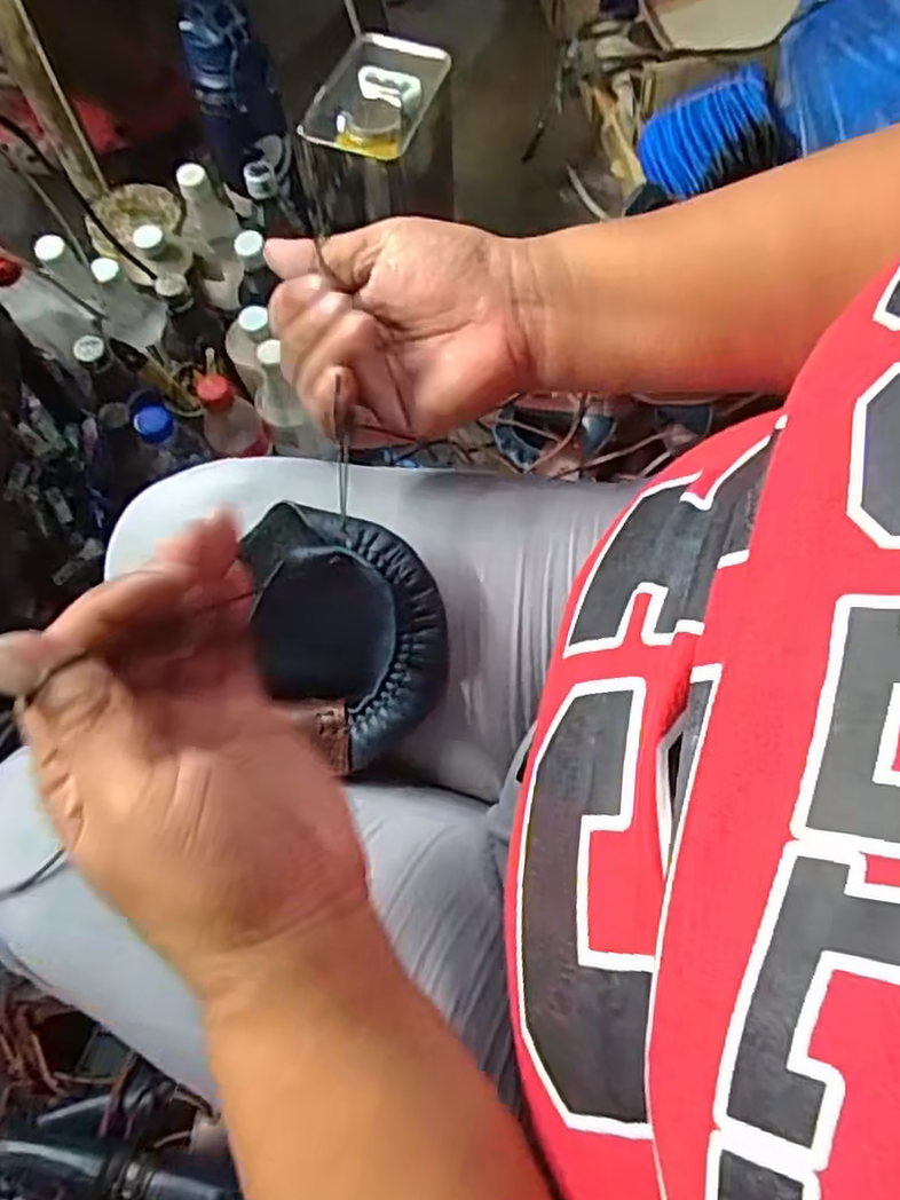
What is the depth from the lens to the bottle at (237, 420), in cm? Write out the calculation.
Edges: (212, 372), (245, 457)
Real size across the line of sight ≈ 8.8 cm
Apparent size = √((245 − 212)² + (457 − 372)²) = 91 px
Focal length ≈ 770 px
Distance from the camera = focal length × real size / apparent size = 770 × 8.8 / 91 = 74.5 cm
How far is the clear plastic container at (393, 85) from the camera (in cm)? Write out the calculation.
Edges: (409, 41), (346, 152)
Real size across the line of sight ≈ 12.7 cm
Apparent size = √((409 − 346)² + (152 − 41)²) = 128 px
Distance from the camera = focal length × real size / apparent size = 770 × 12.7 / 128 = 76.4 cm
